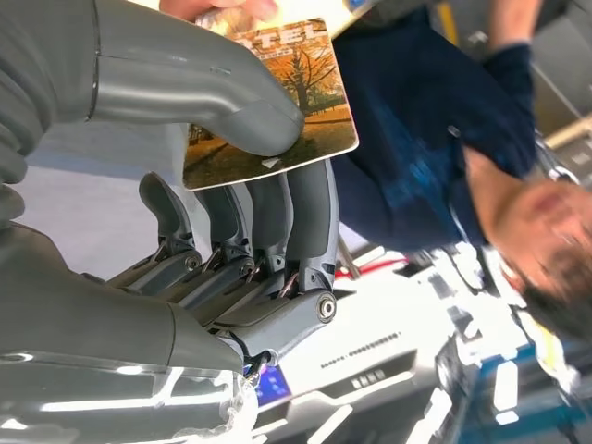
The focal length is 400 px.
**Question:** Where along the depth axis is pixel (364, 86), counting from the camera in centimetres?
**Answer:** ~61.5 centimeters

**Question:** From where this photo was taken, how far away is pixel (376, 141) in centimetres?
**Answer:** ~59.1 centimeters

**Question:** Depth to pixel (345, 196), please. Report lengths in centimetres.
**Answer:** ~57.2 centimeters

**Question:** How far apart are pixel (379, 27) and pixel (404, 213) in real space, point to point in centimetres?
**Answer:** ~30.5 centimeters

**Question:** Give me the depth of pixel (379, 27). Report lengths in centimetres.
**Answer:** ~63.7 centimeters

**Question:** camera to pixel (507, 111) distance pls
Report lengths in centimetres.
**Answer:** ~60.1 centimeters

